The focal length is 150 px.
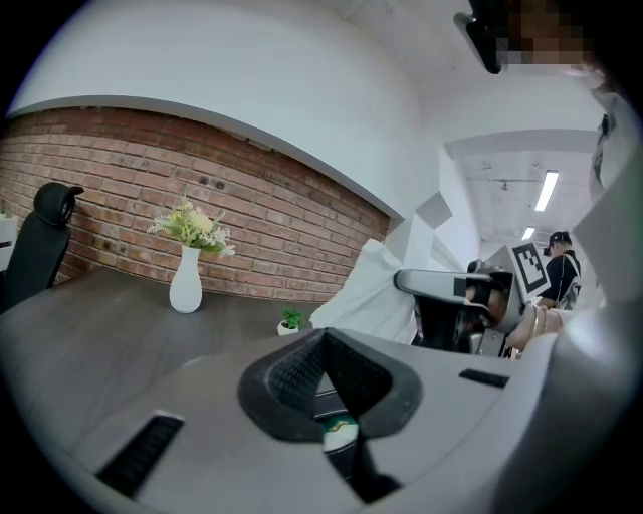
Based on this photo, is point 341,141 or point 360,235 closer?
point 341,141

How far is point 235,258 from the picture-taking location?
605 millimetres

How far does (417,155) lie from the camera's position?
94.0cm

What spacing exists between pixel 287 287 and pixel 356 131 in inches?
35.52

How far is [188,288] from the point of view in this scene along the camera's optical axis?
1.186 ft

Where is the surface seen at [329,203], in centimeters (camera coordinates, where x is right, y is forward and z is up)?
(3.6, 80.1, 29.3)

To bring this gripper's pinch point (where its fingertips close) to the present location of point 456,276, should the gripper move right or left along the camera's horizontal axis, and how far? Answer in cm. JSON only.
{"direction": "right", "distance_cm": 12.9}

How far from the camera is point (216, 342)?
30.6 cm

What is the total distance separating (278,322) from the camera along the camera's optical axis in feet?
1.68

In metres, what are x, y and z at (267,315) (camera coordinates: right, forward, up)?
(-0.209, 0.541, -0.227)

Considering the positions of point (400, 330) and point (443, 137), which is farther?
point (443, 137)

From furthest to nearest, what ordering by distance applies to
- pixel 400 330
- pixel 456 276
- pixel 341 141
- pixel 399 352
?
pixel 341 141 → pixel 400 330 → pixel 456 276 → pixel 399 352

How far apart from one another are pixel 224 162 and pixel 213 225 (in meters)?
0.33

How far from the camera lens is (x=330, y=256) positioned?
0.86 m

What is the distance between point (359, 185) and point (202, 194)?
0.72 metres

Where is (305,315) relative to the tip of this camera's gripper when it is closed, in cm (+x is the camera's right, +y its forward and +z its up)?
(-8.1, 53.1, -20.8)

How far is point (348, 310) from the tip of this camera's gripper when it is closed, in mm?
42

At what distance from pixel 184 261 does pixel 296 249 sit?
48.4cm

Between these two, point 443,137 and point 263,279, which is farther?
point 443,137

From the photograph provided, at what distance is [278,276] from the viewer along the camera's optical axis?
0.72 m

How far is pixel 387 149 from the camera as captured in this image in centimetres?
79.0

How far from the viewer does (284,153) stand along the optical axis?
0.59 metres

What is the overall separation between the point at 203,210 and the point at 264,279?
1.322 ft

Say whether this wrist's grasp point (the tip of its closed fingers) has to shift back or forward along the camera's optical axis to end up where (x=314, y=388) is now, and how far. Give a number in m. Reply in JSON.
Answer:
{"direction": "back", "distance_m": 0.020}

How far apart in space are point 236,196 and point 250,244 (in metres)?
0.22

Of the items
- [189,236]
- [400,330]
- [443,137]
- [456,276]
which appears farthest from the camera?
[443,137]

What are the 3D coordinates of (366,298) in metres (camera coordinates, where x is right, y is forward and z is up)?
(0.046, 0.152, -0.044)
